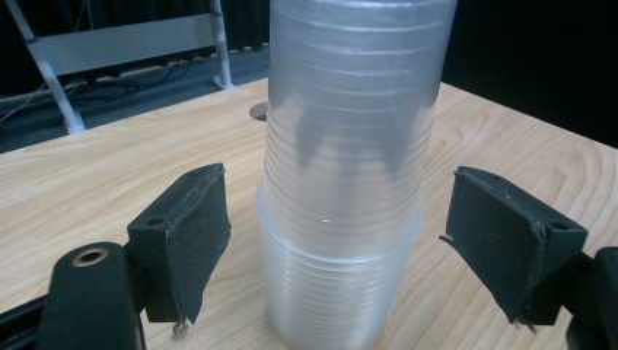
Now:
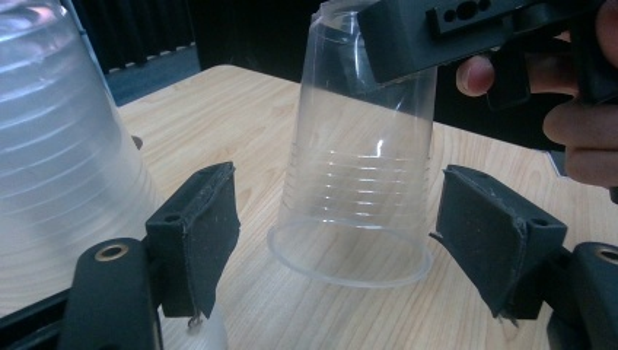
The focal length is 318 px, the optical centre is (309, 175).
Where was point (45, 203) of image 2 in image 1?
[395, 109]
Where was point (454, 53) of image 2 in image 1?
moved
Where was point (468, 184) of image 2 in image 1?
on the gripper
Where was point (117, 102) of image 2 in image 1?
[232, 81]
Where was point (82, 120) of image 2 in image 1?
[441, 41]
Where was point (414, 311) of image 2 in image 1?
hidden
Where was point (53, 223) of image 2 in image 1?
[388, 131]
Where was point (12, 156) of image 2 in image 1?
[406, 58]
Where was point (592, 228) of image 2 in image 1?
out of view
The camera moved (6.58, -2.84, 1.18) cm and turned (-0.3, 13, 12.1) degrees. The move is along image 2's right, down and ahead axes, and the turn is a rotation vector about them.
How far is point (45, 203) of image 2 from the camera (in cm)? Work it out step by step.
In image 1: (395, 109)
Lens distortion: small
Corrected for the turn = (395, 109) rotated by (0.3, -13, -12.1) degrees = (306, 101)
Parallax in x = 306 − 45 = 261 px
Pixels from centre = 306 − 309 = -3 px
Depth = (focal length × move right − pixels from centre × move ahead) ÷ parallax = (318 × 6.58 − (-3) × 1.18) ÷ 261 = (2092.44 − (-3.54)) ÷ 261 = 2095.98 ÷ 261 = 8.0 cm
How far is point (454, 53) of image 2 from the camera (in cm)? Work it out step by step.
In image 1: it moved, so can't triangulate
Depth ≈ 9.4 cm
